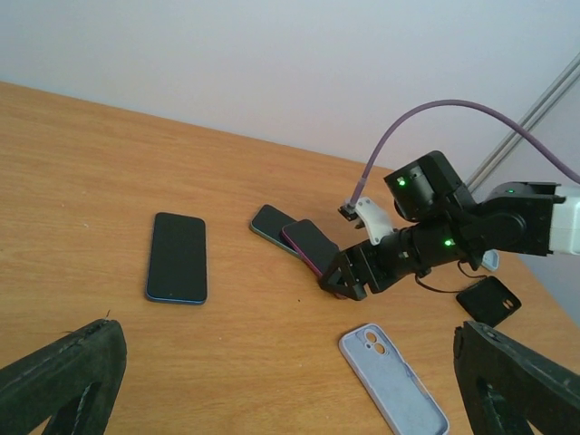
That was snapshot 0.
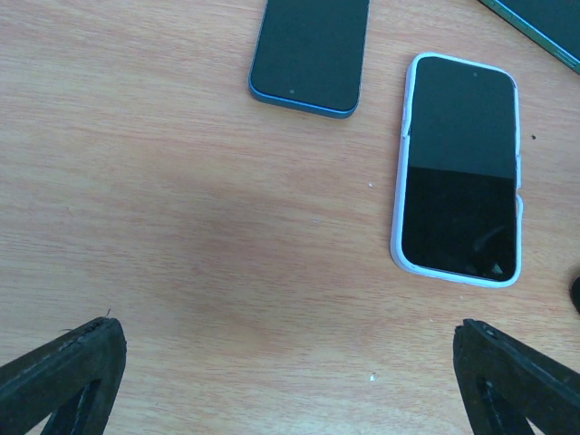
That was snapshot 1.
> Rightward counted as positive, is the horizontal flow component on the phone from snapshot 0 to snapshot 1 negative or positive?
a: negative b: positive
b
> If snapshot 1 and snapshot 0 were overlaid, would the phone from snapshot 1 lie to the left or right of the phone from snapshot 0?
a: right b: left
a
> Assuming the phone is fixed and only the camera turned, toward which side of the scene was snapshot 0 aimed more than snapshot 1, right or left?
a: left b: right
b
